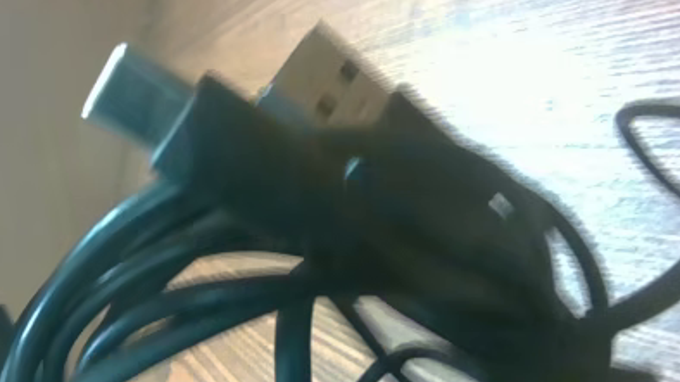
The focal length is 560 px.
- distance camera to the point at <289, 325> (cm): 8.7
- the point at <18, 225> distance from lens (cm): 76.1
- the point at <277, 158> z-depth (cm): 7.4
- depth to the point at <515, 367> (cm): 9.8
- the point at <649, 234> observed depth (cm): 21.1
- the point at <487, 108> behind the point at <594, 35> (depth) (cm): 4.0
